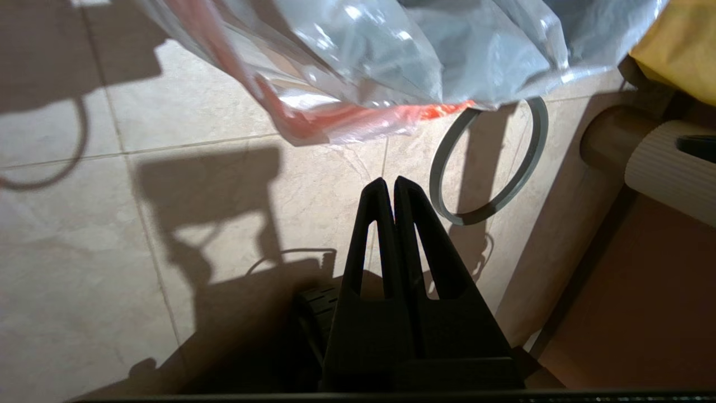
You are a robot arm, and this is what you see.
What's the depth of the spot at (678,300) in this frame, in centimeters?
93.8
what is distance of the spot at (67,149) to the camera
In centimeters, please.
32.9
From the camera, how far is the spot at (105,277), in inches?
16.1
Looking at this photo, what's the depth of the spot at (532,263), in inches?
37.9
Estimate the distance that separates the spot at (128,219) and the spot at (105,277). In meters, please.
0.079
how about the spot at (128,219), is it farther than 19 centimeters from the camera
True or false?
True
